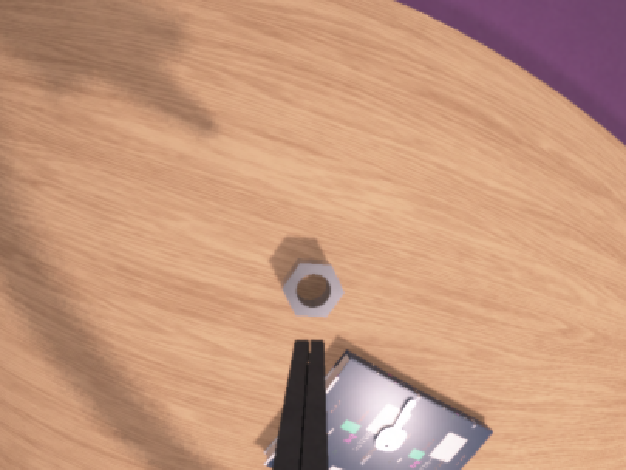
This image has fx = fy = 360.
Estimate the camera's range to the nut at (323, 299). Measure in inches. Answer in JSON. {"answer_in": 10.3}
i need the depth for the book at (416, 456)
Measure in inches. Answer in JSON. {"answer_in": 11.1}
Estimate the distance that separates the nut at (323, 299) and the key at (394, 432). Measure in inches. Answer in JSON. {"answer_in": 5.4}
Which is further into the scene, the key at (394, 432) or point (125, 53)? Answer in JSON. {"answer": "key at (394, 432)"}
